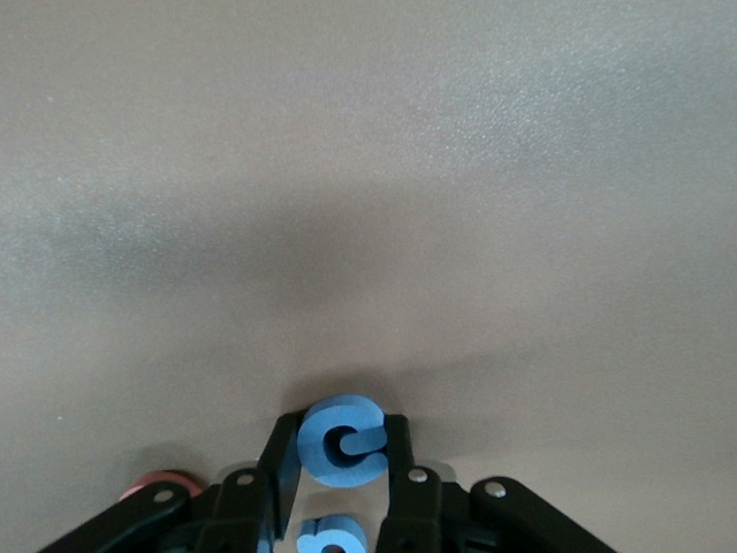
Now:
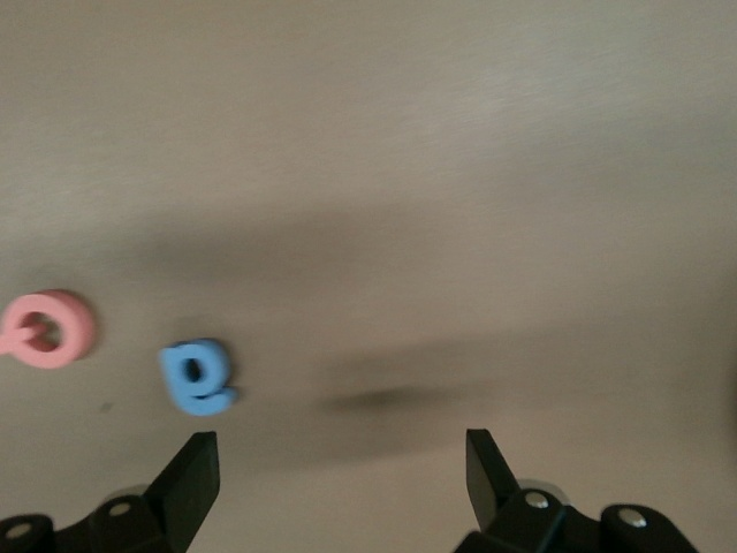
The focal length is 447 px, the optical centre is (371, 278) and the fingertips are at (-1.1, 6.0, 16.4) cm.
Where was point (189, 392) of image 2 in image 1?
out of view
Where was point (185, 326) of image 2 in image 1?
[317, 502]
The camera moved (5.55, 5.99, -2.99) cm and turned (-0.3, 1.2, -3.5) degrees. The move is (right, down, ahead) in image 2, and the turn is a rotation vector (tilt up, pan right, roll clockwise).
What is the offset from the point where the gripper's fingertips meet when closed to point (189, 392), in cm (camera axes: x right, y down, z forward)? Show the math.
In image 1: out of view, so can't triangulate
Estimated depth ~ 19.0 cm
Right of the camera = (x - centre x) * depth / focal length = (189 - 371) * 19.0 / 447 = -7.7 cm
Down from the camera = (y - centre y) * depth / focal length = (392 - 278) * 19.0 / 447 = 4.8 cm
Offset = (right, down, depth) - fingertips = (-7.7, 4.8, 19.0) - (-1.1, 6.0, 16.4) = (-6.6, -1.2, 2.6) cm
Would the fingertips close on that exact spot? no
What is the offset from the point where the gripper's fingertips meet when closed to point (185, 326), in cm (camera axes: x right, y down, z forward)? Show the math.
In image 1: (317, 502)
Lens distortion: small
Without the rotation = (317, 502) rotated by (0.3, -1.2, 3.5) degrees = (294, 496)
Disparity in y = 496 - 326 = 170 px
Pixels from centre = 496 - 278 = 218 px
Depth = (focal length * move down - pixels from centre * move ahead) / disparity = (447 * 5.99 - 218 * (-2.99)) / 170 = (2677.53 - (-651.82)) / 170 = 3329.35 / 170 = 19.6 cm
Right of the camera = (x - centre x) * depth / focal length = (185 - 371) * 19.6 / 447 = -8.2 cm
Down from the camera = (y - centre y) * depth / focal length = (326 - 278) * 19.6 / 447 = 2.1 cm
Offset = (right, down, depth) - fingertips = (-8.2, 2.1, 19.6) - (-1.1, 6.0, 16.4) = (-7.1, -3.9, 3.2) cm
Would the fingertips close on that exact spot? no
